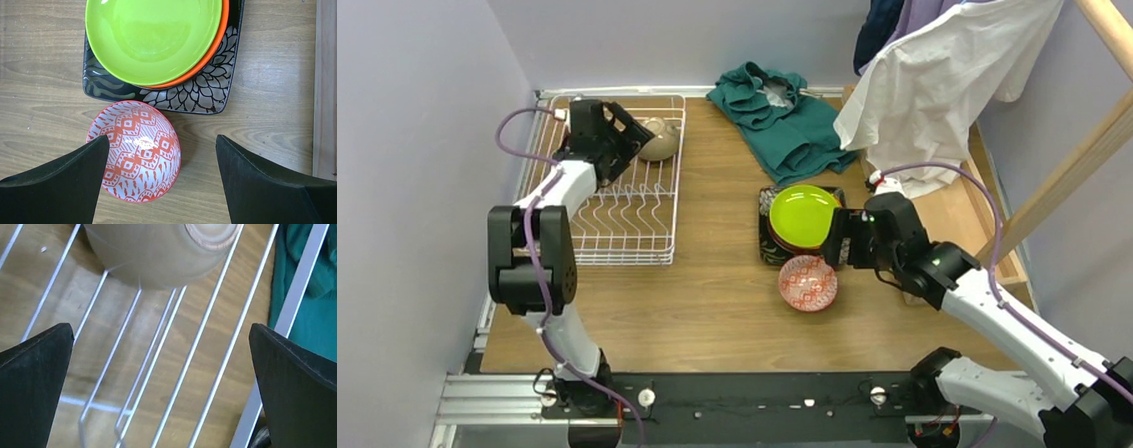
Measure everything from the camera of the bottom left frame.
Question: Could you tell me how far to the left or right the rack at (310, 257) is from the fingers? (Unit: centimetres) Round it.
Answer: 10 cm right

